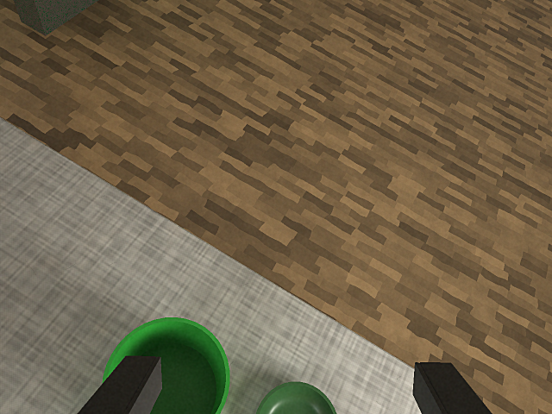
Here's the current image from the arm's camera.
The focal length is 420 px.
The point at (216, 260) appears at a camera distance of 449 millimetres.
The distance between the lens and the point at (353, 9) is 1810 millimetres.
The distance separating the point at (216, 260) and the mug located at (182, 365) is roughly 110 millimetres.
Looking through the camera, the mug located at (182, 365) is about 389 millimetres away.
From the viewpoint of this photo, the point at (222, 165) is 1286 millimetres away.
